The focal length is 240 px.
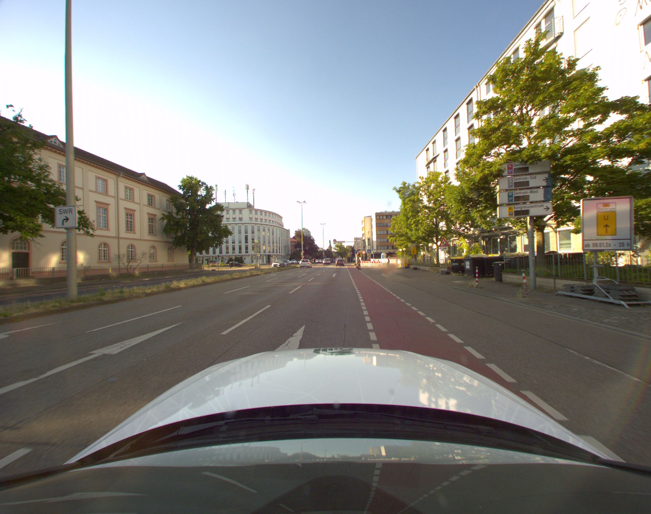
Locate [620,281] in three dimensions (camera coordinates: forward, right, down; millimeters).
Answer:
(9303, 11094, 966)

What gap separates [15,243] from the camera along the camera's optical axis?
20.9m

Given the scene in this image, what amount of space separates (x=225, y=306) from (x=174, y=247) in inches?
1523

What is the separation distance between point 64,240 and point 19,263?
393cm

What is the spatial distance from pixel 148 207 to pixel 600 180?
45172 mm

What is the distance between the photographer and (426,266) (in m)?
24.9

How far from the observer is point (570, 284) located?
810cm

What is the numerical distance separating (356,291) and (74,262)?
102 feet

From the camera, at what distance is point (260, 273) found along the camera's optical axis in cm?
2518

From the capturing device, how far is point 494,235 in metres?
23.1

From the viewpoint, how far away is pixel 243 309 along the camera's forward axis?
726cm

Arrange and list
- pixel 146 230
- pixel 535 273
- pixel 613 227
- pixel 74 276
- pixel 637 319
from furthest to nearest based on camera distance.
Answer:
pixel 146 230, pixel 74 276, pixel 535 273, pixel 613 227, pixel 637 319

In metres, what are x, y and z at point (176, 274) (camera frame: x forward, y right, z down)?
(33.23, -20.90, 2.56)

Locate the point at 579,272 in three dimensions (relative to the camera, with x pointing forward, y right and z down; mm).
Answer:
(10076, 10312, 711)

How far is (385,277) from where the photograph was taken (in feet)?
62.9

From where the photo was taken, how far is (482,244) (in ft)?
81.6

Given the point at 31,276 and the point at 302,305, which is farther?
the point at 31,276

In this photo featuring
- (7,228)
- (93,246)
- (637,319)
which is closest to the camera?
(637,319)

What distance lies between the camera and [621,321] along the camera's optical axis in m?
5.20

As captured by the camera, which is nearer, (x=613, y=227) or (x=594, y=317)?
(x=594, y=317)

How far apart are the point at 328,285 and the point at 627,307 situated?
11.1m

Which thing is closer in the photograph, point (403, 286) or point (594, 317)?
point (594, 317)

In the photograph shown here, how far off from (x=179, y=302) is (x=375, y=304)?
728cm
